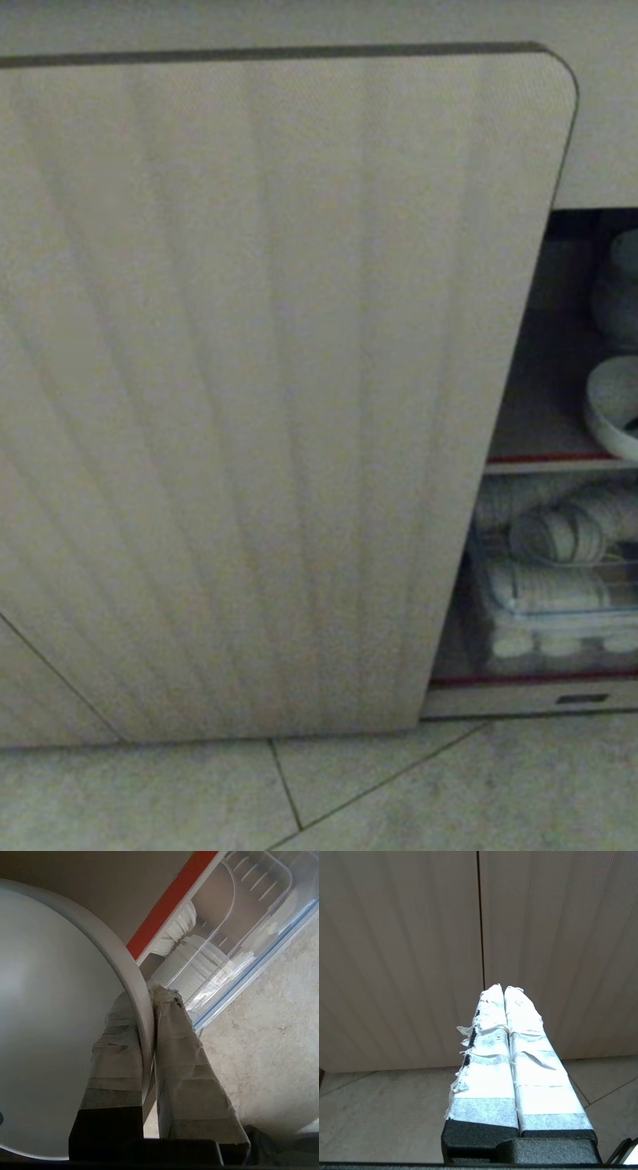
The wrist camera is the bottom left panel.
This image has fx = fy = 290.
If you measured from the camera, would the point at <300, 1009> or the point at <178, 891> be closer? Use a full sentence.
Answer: Looking at the point at <300, 1009> and the point at <178, 891>, the camera sits closer to the point at <178, 891>.
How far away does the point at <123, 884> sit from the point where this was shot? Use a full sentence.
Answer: The distance from the camera to the point at <123, 884> is 152 millimeters.
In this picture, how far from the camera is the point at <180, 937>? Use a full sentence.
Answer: As far as I can tell, the point at <180, 937> is 333 millimeters from the camera.
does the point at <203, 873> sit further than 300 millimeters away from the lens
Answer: no
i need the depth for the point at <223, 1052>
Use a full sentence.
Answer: From the lens, the point at <223, 1052> is about 647 millimeters away.
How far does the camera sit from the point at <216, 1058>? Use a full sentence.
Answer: Seen from the camera, the point at <216, 1058> lies at a depth of 657 millimeters.
